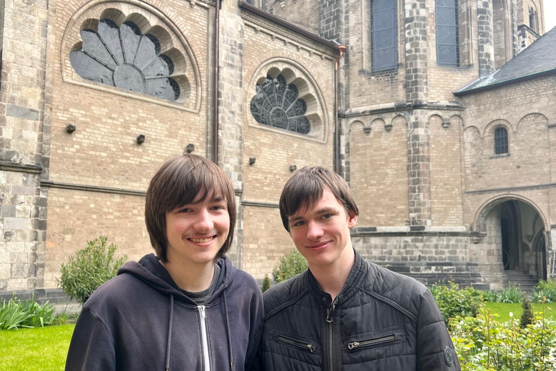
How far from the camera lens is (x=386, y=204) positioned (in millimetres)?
17625

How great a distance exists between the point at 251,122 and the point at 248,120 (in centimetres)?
17

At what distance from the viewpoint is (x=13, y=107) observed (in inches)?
398

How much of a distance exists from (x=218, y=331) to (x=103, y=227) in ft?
33.6

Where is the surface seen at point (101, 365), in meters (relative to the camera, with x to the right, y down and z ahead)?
(-0.64, 0.66, 1.83)

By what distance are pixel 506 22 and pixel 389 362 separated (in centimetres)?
2119

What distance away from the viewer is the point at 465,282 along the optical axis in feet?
53.6

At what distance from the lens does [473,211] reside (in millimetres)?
17281

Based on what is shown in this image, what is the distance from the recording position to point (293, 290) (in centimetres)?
232

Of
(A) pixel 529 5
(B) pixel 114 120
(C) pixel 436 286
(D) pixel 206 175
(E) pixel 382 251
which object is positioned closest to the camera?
(D) pixel 206 175

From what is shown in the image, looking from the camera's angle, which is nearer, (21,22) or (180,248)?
(180,248)

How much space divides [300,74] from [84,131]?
8163 millimetres

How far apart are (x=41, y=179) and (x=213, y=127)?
16.5 ft

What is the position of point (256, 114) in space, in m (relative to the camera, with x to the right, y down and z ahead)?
(-0.68, -2.30, 16.17)

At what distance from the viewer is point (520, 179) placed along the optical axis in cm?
1659

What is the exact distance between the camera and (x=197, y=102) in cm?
1405

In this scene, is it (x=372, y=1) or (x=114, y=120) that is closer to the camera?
(x=114, y=120)

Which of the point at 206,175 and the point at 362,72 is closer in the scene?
the point at 206,175

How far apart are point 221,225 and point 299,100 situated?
16.0 metres

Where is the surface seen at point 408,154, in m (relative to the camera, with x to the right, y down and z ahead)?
(4.55, -1.09, 17.48)

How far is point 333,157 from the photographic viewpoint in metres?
18.2

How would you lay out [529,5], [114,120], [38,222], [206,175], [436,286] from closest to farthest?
[206,175], [38,222], [114,120], [436,286], [529,5]

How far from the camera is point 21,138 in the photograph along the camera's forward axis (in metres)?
10.2
